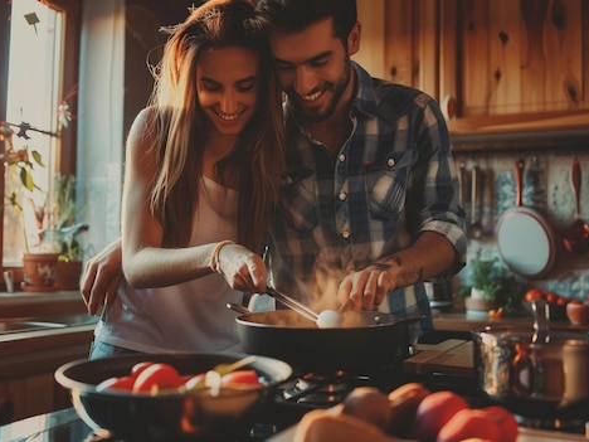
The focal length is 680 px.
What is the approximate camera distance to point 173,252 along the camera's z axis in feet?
3.65

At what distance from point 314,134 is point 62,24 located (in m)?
1.61

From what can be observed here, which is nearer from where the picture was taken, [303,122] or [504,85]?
[303,122]

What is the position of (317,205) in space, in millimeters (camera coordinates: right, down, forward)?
(48, -31, 1405)

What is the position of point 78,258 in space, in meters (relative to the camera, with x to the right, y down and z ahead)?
(-0.79, 0.14, 2.55)

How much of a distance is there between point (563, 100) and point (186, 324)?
162 centimetres

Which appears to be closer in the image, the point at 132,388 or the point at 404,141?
the point at 132,388

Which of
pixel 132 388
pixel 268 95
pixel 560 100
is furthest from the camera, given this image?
pixel 560 100

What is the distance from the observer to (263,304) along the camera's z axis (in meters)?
1.70

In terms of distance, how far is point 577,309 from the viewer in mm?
2194

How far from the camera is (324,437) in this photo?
483 mm

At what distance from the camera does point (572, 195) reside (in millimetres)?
2567

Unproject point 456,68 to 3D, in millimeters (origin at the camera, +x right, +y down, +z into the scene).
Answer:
(592, -558, 2472)

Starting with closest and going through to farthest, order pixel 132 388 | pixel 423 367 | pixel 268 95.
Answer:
1. pixel 132 388
2. pixel 423 367
3. pixel 268 95

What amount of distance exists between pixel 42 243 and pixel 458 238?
1683 millimetres

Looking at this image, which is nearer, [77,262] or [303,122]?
[303,122]

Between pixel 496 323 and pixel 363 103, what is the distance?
1.17 meters

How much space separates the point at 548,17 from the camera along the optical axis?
2337 mm

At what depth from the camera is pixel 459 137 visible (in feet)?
8.38

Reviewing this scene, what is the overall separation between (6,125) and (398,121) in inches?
57.0

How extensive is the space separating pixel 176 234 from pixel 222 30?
0.38 meters

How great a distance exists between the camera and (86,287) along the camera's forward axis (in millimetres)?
1337

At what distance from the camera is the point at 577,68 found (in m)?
2.29
